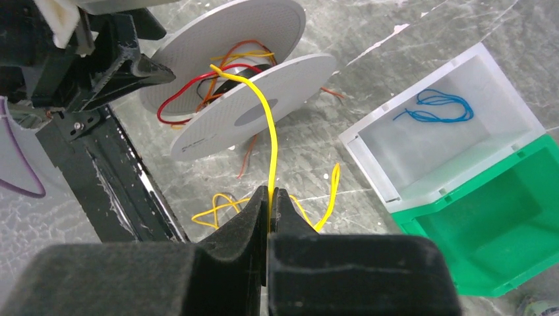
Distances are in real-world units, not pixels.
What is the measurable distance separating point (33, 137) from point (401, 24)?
1.931 feet

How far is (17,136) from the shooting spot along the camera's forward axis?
458 mm

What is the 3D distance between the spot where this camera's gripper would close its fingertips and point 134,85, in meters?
0.15

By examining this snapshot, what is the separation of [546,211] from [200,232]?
18.45 inches

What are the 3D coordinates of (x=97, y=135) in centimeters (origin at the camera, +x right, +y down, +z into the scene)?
(-29.3, -3.2, 44.4)

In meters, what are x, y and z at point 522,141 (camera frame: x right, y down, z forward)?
(0.255, -0.017, 0.303)

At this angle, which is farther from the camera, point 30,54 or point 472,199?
point 472,199

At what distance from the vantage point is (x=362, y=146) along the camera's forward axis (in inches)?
14.03

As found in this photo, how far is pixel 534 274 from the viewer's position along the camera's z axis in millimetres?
302

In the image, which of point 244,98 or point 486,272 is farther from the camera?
point 486,272

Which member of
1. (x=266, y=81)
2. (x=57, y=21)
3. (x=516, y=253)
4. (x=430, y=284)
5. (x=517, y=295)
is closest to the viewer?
(x=430, y=284)

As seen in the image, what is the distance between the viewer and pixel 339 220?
402 mm

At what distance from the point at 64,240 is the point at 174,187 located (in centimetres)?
20.3

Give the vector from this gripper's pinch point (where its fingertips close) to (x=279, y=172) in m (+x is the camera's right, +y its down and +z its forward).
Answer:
(-0.001, 0.004, 0.263)

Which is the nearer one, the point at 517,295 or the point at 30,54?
the point at 30,54

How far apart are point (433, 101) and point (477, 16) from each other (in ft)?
0.43

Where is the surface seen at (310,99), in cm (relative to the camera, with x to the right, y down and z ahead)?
(3.7, -8.1, 40.7)

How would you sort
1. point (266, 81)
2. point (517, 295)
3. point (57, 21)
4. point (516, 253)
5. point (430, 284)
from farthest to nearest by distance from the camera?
point (517, 295), point (516, 253), point (266, 81), point (57, 21), point (430, 284)

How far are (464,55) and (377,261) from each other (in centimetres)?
35.7

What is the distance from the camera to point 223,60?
0.28 meters

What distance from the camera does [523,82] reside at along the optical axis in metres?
0.38

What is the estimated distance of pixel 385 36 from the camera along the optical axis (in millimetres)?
396

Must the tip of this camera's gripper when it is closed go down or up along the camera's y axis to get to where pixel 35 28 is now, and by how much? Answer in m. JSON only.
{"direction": "up", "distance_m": 0.079}

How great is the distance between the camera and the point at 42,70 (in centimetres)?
14.6

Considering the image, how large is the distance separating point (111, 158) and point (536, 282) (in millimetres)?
627

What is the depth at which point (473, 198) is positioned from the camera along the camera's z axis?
1.253 feet

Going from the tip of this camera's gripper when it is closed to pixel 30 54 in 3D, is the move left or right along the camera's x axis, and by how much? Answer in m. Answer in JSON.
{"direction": "left", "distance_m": 0.120}
